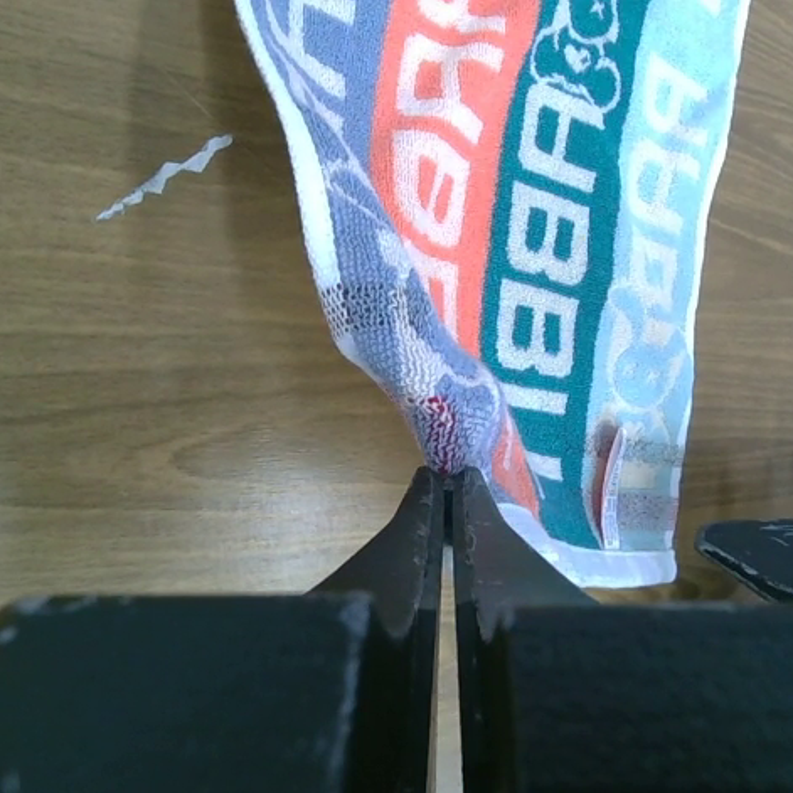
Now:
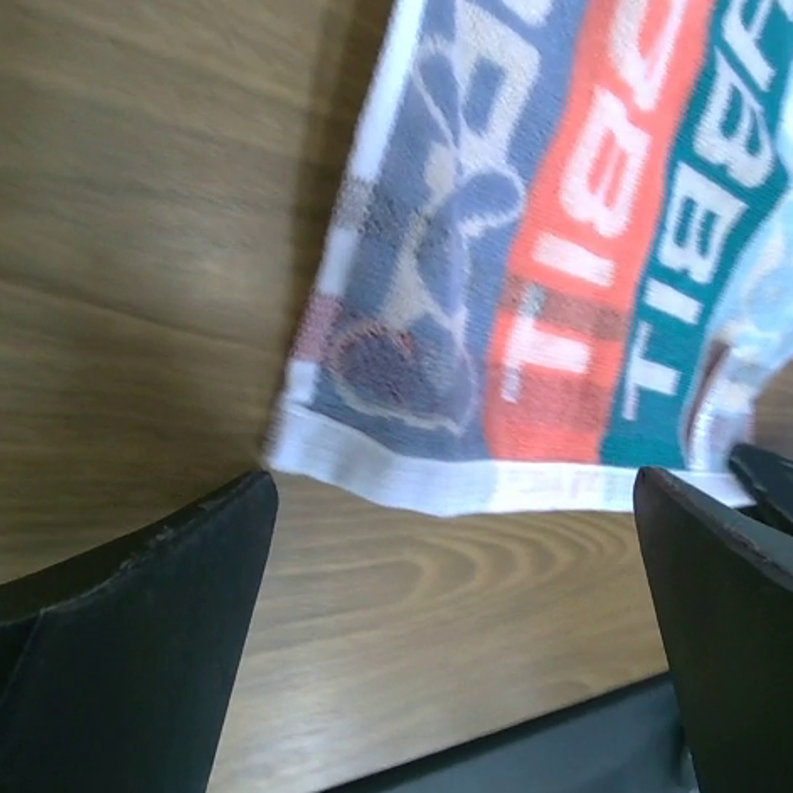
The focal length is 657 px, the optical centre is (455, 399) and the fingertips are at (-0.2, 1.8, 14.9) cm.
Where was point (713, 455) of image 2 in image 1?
[626, 534]
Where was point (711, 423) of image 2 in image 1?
[616, 502]
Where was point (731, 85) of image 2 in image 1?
[530, 207]
